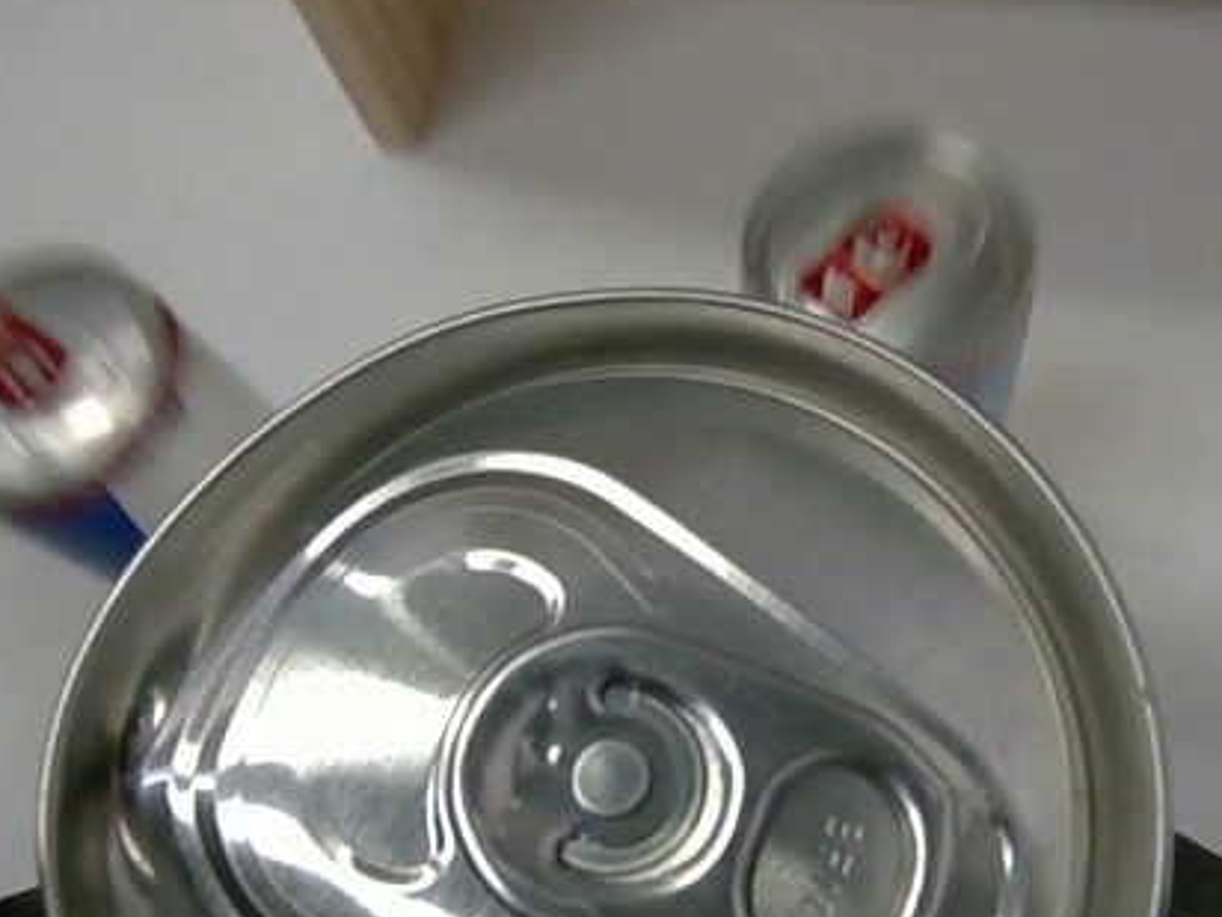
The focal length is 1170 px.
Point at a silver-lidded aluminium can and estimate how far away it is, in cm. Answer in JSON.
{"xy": [891, 232], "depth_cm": 20.1}
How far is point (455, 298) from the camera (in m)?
0.366
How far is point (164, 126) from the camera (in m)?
0.404
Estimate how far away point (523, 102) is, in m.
0.391
